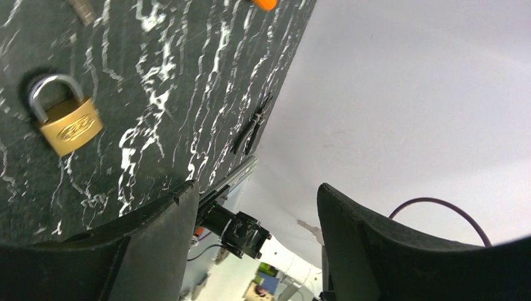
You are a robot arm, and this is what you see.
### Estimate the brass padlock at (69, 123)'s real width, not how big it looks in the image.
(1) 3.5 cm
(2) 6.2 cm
1

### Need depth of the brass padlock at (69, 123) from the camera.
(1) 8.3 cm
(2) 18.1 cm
2

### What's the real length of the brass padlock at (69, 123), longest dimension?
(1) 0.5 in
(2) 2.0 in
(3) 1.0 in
2

